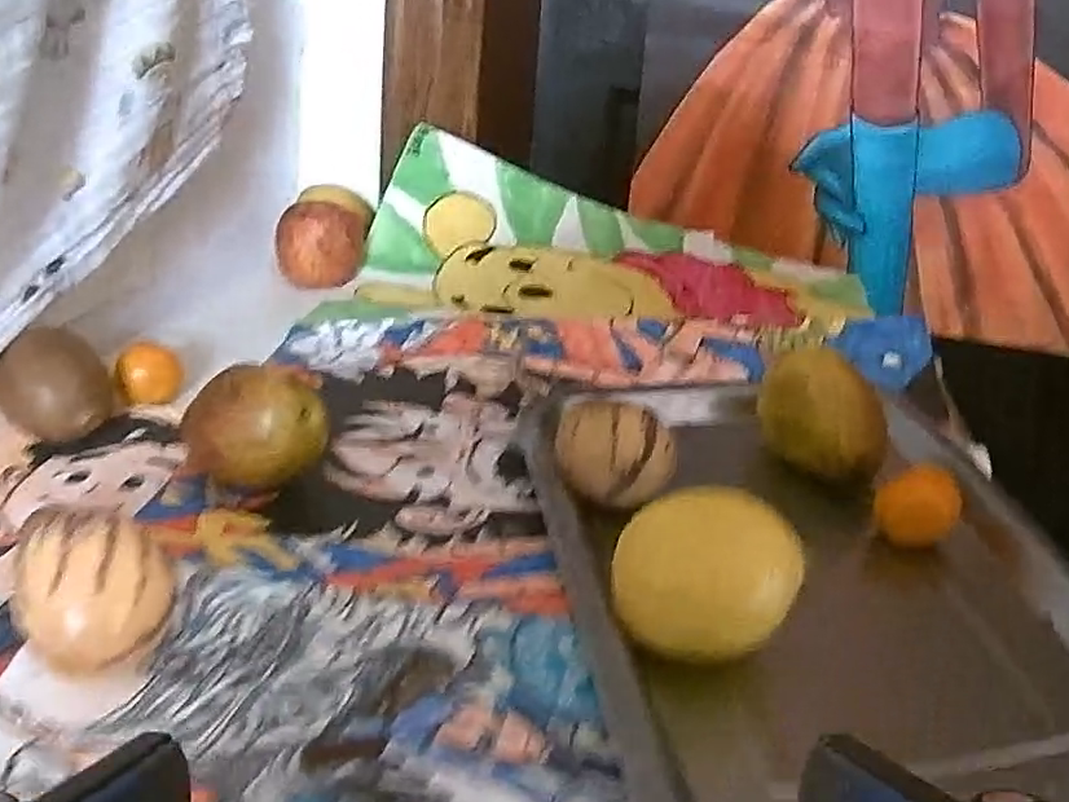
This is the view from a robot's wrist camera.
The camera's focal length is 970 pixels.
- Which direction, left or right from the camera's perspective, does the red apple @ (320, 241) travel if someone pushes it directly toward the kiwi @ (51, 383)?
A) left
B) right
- A) left
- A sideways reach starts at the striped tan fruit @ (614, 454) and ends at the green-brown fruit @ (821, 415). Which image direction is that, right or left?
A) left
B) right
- B) right
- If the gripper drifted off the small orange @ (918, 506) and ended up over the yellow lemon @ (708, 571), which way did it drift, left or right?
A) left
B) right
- A) left
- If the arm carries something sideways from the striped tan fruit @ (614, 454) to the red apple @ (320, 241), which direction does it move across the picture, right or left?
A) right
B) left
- B) left
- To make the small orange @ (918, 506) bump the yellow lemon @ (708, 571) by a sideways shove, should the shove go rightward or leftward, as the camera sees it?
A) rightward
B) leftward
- B) leftward
